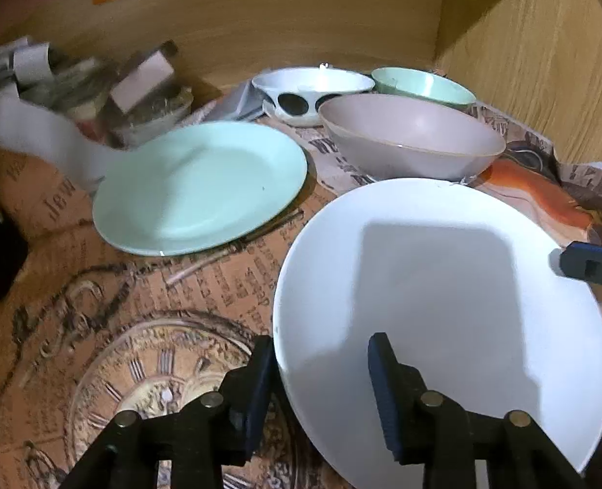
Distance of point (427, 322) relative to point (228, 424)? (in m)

about 0.114 meters

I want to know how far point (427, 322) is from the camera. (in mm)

about 144 millimeters

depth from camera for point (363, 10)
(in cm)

about 34.3 centimeters

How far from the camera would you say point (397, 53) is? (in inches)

about 16.2 inches

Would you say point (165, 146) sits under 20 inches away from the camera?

yes

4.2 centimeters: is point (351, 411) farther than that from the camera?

yes

